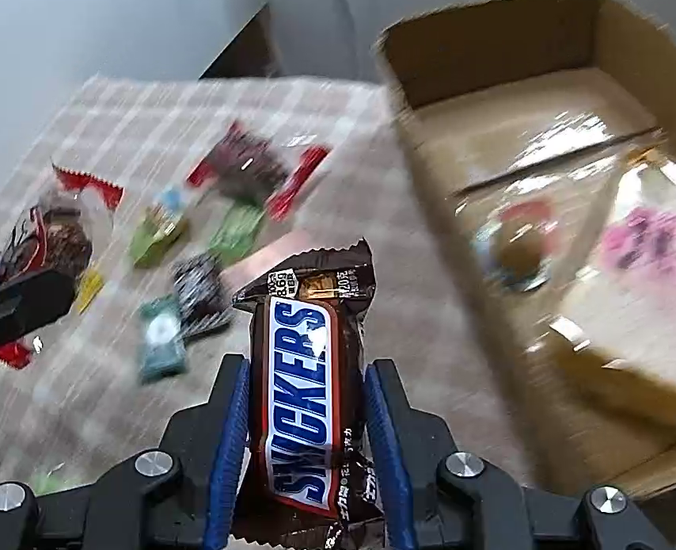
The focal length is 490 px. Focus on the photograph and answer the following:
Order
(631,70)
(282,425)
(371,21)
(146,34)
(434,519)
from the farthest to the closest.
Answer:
1. (371,21)
2. (146,34)
3. (631,70)
4. (282,425)
5. (434,519)

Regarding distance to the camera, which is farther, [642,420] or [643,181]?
[643,181]

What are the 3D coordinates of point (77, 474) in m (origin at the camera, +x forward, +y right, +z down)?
(0.209, -0.130, 0.104)

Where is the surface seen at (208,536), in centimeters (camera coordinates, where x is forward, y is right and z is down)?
(6.7, -1.9, 4.1)

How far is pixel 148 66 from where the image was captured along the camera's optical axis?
53.0 centimetres

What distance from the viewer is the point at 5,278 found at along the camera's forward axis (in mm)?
156

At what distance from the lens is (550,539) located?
0.220ft

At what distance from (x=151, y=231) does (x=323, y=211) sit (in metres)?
0.10

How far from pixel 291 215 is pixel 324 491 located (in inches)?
7.55

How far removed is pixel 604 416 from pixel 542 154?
14.9 cm

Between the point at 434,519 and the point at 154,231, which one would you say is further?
the point at 154,231

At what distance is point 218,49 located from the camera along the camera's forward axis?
642 millimetres

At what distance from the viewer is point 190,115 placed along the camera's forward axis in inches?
13.79

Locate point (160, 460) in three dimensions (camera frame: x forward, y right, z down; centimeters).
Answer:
(7.8, -3.1, 3.3)

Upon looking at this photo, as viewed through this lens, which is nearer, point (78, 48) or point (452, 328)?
point (452, 328)

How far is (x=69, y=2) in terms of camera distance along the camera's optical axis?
15.51 inches

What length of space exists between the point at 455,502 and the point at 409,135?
158 mm

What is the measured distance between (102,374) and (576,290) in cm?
23.5

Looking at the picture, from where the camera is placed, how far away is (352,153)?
11.53 inches

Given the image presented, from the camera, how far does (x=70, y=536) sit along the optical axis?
0.06 meters

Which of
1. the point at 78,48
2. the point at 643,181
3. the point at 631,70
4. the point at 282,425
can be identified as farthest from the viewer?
the point at 78,48

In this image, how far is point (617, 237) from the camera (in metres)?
0.18

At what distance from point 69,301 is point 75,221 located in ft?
0.11
